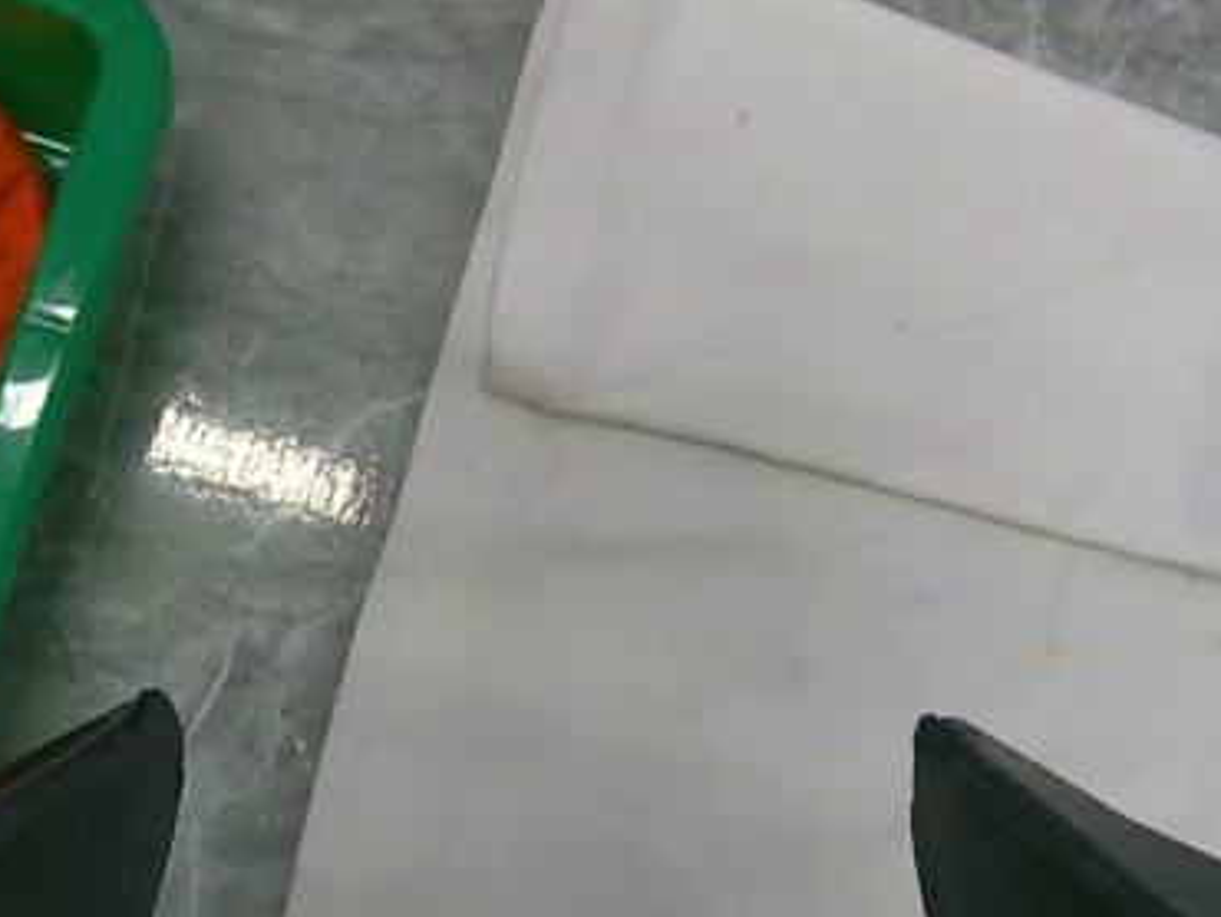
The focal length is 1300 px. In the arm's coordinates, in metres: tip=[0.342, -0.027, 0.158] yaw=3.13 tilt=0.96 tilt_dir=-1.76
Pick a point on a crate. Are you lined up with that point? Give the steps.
Crate: at (28, 18)
Spot straight below the gripper: (408, 700)
Error right in the image ≈ -0.074 m
Error up in the image ≈ 0.119 m
Image right, in the arm's axes = (cos(yaw), sin(yaw)) = (cos(3.13), sin(3.13)) = (-1.000, 0.012)
Image up, in the arm's axes = (-sin(yaw), cos(yaw)) = (-0.012, -1.000)
Move = error right · image right + error up · image up = -0.074 · (-1.000, 0.012) + 0.119 · (-0.012, -1.000) = (0.073, -0.120) m
New position = tip + move = (0.342, -0.027) + (0.073, -0.120) = (0.415, -0.147) m
Distance to move = √(0.073² + (-0.120)²) = 0.140 m
Lined up (within 0.02 m)? 0.140 ≥ 0.02, so no
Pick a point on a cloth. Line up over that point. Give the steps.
Cloth: at (1064, 427)
Spot straight below the gripper: (408, 700)
Error right in the image ≈ 0.161 m
Error up in the image ≈ 0.069 m
Image right, in the arm's axes = (cos(yaw), sin(yaw)) = (cos(3.13), sin(3.13)) = (-1.000, 0.012)
Image up, in the arm's axes = (-sin(yaw), cos(yaw)) = (-0.012, -1.000)
Move = error right · image right + error up · image up = 0.161 · (-1.000, 0.012) + 0.069 · (-0.012, -1.000) = (-0.162, -0.067) m
New position = tip + move = (0.342, -0.027) + (-0.162, -0.067) = (0.180, -0.094) m
Distance to move = √((-0.162)² + (-0.067)²) = 0.175 m
Lined up to begin with (within 0.02 m)? 0.175 ≥ 0.02, so no
